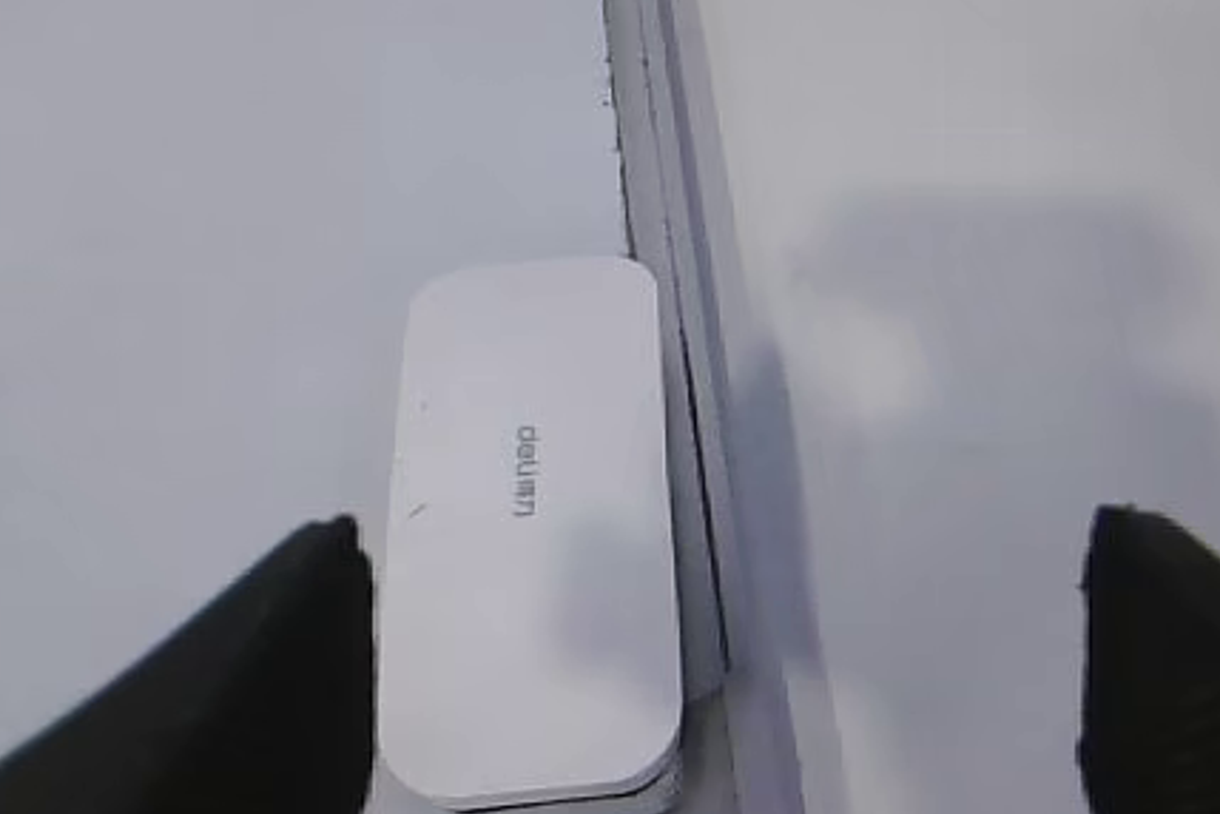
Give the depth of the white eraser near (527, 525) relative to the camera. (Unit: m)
0.298 metres
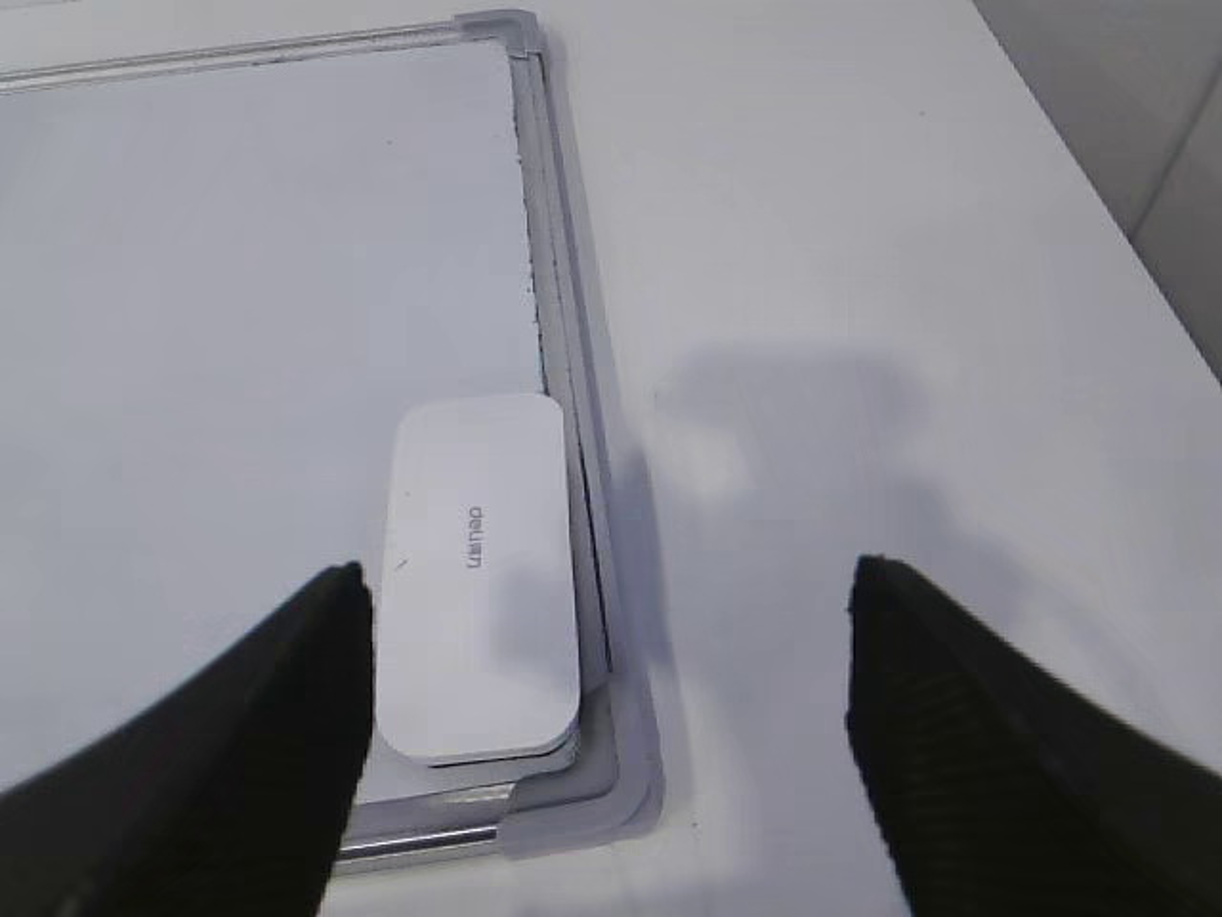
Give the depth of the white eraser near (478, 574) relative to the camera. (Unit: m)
0.297 metres
